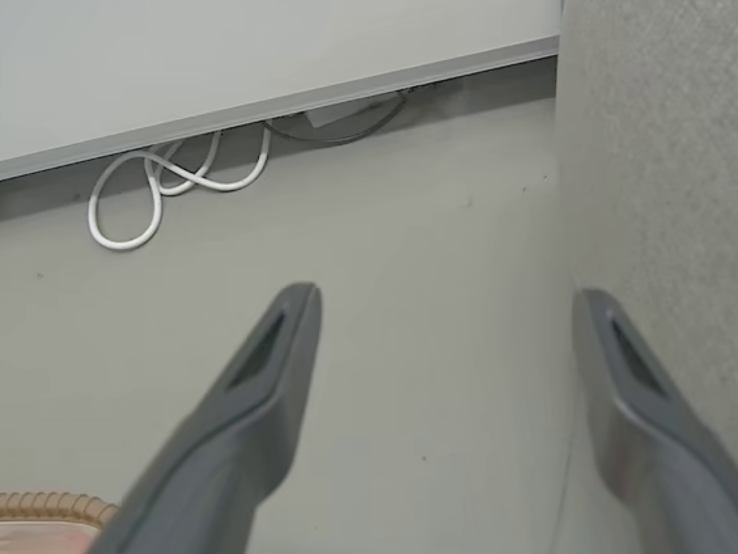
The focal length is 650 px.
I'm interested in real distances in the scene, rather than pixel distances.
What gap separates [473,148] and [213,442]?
1.954 ft

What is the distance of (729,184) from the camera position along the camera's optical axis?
145 millimetres

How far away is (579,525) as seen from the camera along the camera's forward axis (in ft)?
1.245

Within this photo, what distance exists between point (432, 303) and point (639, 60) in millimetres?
343

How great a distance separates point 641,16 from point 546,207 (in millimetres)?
374

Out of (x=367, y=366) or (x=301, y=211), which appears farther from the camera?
(x=301, y=211)

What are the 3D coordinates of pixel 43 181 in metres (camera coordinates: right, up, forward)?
(-0.371, 0.110, 0.781)

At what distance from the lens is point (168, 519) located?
7.0 centimetres

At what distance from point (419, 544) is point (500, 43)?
1.481ft

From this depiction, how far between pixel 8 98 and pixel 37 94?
0.026m

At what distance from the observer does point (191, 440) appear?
8.0cm

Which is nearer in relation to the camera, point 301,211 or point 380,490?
point 380,490

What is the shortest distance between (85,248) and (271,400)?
25.81 inches

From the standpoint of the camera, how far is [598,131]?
0.780ft

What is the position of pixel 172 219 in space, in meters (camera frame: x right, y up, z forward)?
(-0.198, 0.058, 0.679)

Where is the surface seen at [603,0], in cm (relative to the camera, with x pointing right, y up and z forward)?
(8.7, 10.3, 22.7)

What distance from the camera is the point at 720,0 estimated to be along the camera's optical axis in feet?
0.513

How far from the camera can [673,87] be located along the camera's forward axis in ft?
0.570

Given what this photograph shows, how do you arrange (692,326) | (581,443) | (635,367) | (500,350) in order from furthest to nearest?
(500,350) > (581,443) > (692,326) > (635,367)

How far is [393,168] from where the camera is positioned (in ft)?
2.130

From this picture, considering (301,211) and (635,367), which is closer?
(635,367)

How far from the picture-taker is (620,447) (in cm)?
7.7

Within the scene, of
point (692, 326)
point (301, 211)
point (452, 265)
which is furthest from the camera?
point (301, 211)
